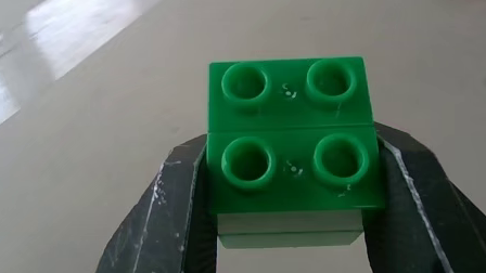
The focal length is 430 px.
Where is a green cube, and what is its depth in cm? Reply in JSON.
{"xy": [293, 151], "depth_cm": 8.1}
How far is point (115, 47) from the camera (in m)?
0.226
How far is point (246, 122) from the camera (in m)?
0.084
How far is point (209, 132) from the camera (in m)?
0.085
